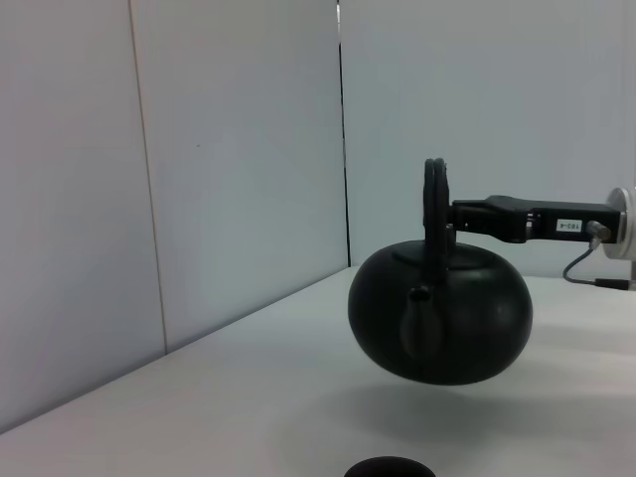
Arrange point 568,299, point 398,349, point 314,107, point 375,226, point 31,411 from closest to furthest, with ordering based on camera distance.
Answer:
1. point 398,349
2. point 31,411
3. point 568,299
4. point 314,107
5. point 375,226

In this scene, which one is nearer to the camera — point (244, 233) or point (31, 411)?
point (31, 411)

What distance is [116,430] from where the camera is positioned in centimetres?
46.7

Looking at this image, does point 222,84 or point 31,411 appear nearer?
point 31,411

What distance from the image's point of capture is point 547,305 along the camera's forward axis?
0.703 meters

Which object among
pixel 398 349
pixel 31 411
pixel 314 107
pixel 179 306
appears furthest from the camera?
pixel 314 107

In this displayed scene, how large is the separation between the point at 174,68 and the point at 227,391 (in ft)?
1.077

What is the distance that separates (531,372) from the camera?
52.1cm

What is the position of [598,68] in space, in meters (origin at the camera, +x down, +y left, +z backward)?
(-0.213, -0.355, -0.754)

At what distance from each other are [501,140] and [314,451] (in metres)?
0.562

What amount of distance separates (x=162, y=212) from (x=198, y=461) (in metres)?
0.284

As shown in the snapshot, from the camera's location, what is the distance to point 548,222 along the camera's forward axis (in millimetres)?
431

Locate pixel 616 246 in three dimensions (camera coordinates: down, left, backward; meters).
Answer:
(0.005, -0.215, -0.431)

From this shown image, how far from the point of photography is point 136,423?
475mm

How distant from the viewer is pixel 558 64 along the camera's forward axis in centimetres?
77.4

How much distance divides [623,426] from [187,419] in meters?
0.317

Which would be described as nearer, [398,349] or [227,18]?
[398,349]

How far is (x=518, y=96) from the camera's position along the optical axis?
0.805 metres

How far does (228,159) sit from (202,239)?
0.332 ft

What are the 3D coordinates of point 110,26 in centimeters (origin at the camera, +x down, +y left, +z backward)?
(-19.3, 18.1, -55.1)

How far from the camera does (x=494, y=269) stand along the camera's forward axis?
15.45 inches

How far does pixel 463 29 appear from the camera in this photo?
0.818m

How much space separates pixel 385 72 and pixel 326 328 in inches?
16.19
